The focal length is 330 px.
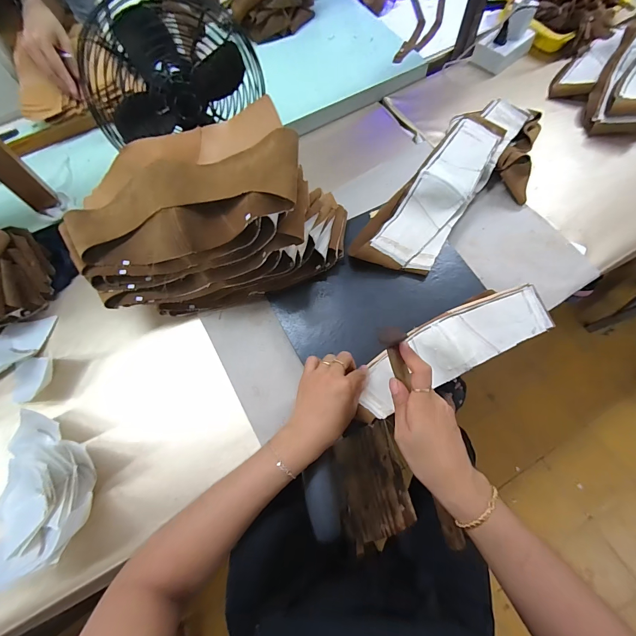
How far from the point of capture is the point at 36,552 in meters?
0.405

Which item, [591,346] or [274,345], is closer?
[274,345]

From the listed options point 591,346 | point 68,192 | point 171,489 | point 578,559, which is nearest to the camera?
point 171,489

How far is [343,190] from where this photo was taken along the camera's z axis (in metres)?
0.628

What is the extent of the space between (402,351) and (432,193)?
1.003ft

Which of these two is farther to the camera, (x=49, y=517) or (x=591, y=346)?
(x=591, y=346)

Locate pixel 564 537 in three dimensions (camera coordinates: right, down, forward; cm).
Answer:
(74.1, 66.0, 100.2)

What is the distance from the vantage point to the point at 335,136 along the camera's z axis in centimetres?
67.4

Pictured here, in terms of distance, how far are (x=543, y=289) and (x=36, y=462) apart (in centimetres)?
76.2

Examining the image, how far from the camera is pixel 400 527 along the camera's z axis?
600mm

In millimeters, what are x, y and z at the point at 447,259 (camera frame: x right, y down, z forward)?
(209, -94, 537)

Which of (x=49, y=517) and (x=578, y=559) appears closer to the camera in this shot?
(x=49, y=517)

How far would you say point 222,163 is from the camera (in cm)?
40.7

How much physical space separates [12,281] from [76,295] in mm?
81

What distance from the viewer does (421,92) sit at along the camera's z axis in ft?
2.291

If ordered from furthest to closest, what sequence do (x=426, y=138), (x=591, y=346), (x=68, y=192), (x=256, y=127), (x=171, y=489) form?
1. (x=591, y=346)
2. (x=426, y=138)
3. (x=68, y=192)
4. (x=171, y=489)
5. (x=256, y=127)

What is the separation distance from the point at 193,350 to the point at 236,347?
0.068 metres

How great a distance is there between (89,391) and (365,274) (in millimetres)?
461

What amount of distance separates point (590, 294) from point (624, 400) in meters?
0.372

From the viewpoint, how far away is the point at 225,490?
34.5cm

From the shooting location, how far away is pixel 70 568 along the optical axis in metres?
0.402

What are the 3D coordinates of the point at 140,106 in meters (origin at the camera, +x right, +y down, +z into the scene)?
(-0.218, -0.259, 0.409)

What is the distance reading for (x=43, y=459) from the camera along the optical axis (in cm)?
43.3
